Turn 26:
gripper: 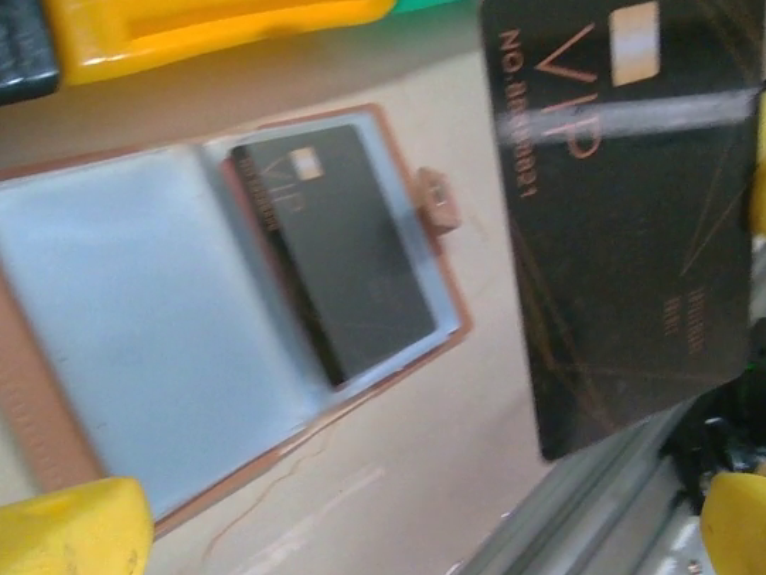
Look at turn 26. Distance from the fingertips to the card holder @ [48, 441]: 10.5cm.
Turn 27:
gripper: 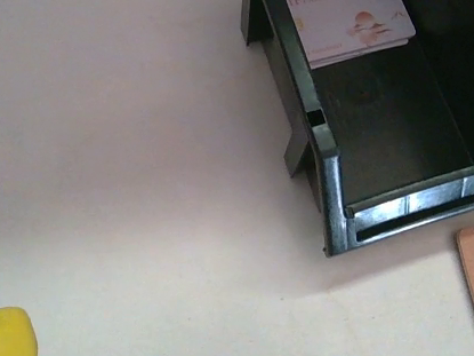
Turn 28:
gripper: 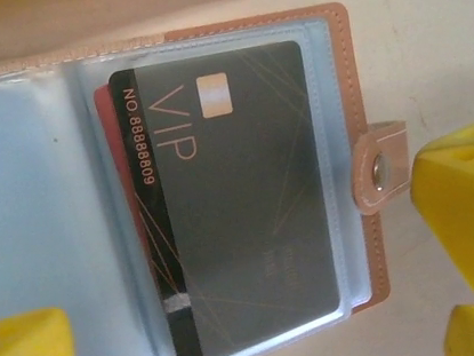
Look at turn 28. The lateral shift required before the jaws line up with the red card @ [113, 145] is 3.6cm left.
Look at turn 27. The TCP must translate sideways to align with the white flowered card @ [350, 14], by 6.0cm right.
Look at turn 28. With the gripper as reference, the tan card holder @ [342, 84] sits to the right.
